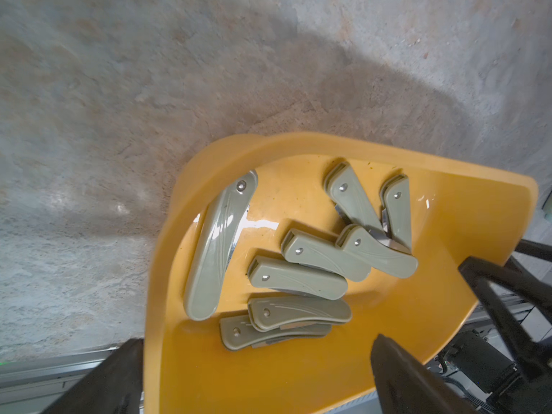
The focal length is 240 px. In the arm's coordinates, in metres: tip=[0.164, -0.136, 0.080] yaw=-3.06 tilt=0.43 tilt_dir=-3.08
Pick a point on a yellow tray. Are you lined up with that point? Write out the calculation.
Yellow tray: pixel (473, 203)
Going straight down, the gripper lands at: (224, 265)
Offset right in the picture ≈ 0.184 m
Offset up in the picture ≈ 0.008 m
Picture right, in the arm's axes = (cos(yaw), sin(yaw)) = (cos(-3.06), sin(-3.06)) = (-0.997, -0.082)
Picture up, in the arm's axes = (-sin(yaw), cos(yaw)) = (0.082, -0.997)
Move = offset right × picture right + offset up × picture up = 0.184 × (-0.997, -0.082) + 0.008 × (0.082, -0.997) = (-0.183, -0.023) m
New position = tip + move = (0.164, -0.136) + (-0.183, -0.023) = (-0.019, -0.159) m
Distance to move = √((-0.183)² + (-0.023)²) = 0.184 m
Lined up (within 0.02 m)? 0.184 ≥ 0.02, so no
